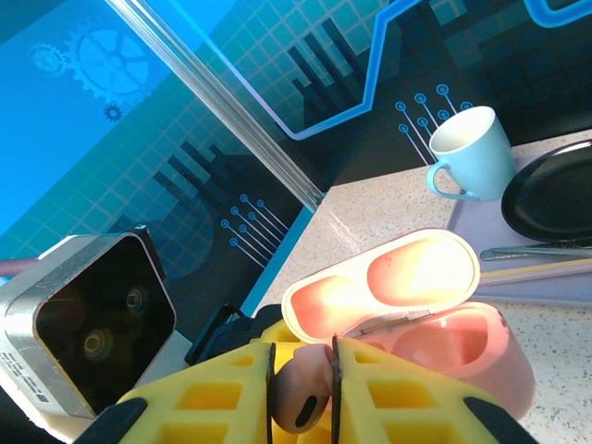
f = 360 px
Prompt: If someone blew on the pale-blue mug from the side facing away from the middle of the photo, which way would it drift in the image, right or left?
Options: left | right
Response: left

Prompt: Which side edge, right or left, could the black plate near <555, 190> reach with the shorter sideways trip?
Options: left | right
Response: right

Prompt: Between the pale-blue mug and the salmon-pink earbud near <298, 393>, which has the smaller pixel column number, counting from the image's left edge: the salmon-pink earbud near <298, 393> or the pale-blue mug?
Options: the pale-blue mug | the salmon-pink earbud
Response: the salmon-pink earbud

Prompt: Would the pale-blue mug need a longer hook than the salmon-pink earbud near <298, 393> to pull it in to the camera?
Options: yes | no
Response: yes

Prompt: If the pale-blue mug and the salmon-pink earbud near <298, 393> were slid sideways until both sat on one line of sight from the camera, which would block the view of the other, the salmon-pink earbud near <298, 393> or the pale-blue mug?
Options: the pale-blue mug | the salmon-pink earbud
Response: the salmon-pink earbud

